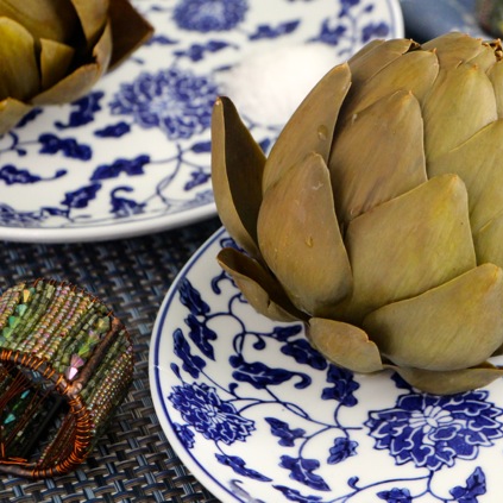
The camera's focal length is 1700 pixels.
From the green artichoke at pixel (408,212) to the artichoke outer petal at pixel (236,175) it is 69 millimeters.
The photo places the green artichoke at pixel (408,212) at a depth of 465 millimeters.
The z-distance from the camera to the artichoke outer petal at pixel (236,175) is 510 millimeters.
